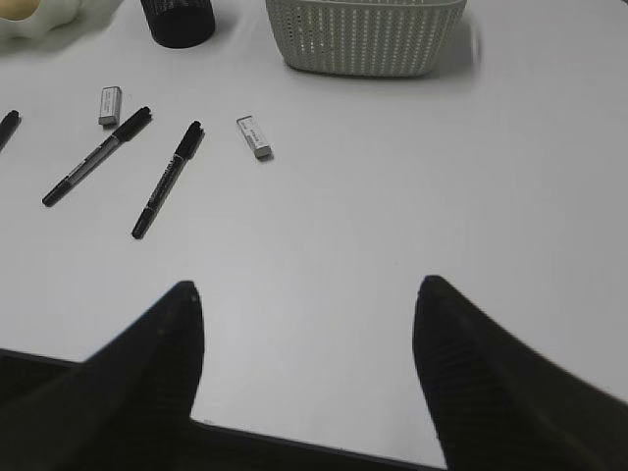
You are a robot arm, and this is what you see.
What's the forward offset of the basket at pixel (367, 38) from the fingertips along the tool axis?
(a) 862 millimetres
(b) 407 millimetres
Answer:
(b) 407 millimetres
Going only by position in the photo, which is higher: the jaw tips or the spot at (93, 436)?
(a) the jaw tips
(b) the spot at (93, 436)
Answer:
(a) the jaw tips
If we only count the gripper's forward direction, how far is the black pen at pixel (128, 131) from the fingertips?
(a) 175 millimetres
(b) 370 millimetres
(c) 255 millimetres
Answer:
(b) 370 millimetres
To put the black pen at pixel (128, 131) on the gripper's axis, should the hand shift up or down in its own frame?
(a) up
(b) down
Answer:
(b) down
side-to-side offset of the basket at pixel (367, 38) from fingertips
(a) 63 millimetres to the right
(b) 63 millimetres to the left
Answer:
(a) 63 millimetres to the right
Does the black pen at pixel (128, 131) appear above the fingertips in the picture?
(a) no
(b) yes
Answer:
(b) yes
